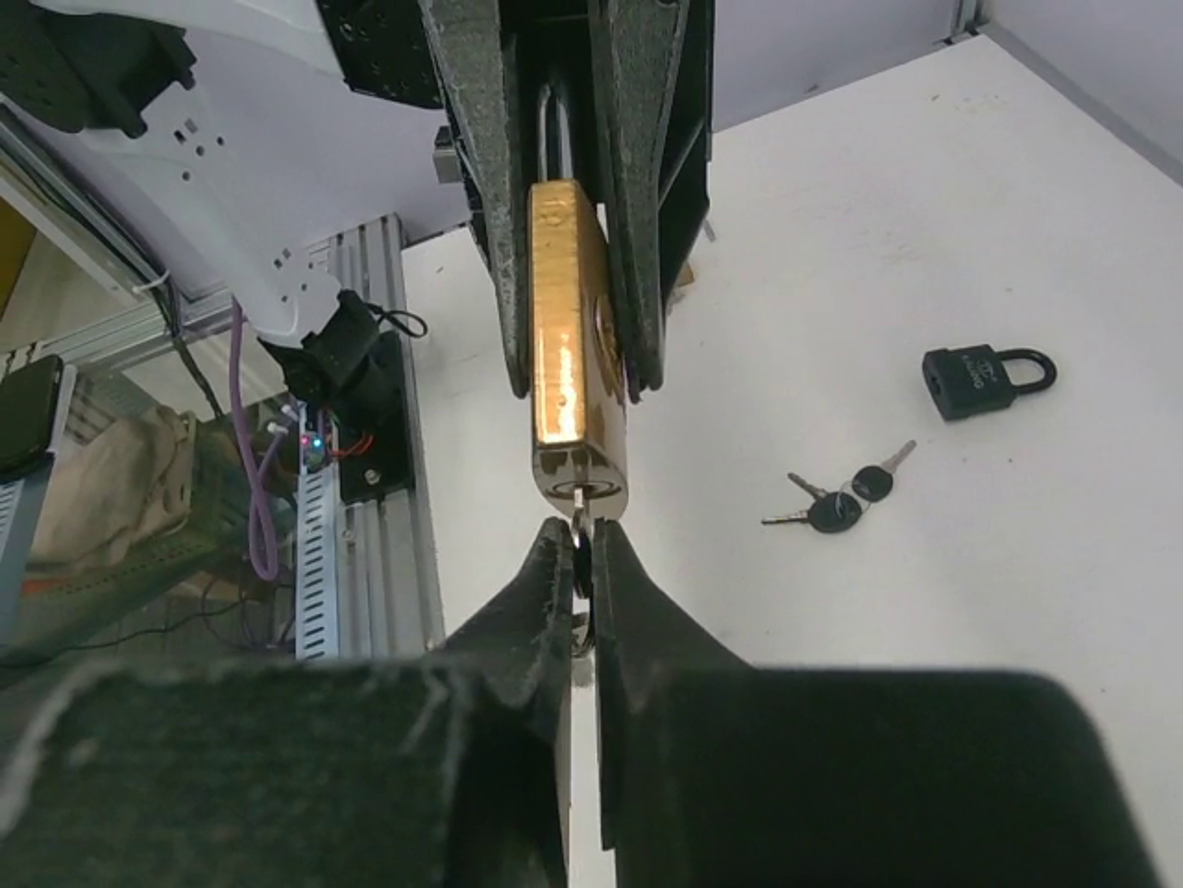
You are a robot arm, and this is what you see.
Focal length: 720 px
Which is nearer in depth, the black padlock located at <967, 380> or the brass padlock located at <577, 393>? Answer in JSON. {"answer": "brass padlock"}
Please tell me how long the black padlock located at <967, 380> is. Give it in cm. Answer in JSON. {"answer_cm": 9.6}
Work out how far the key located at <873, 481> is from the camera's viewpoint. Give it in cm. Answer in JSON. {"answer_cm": 52.7}
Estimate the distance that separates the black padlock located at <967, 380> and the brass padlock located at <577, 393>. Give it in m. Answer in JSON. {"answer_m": 0.507}
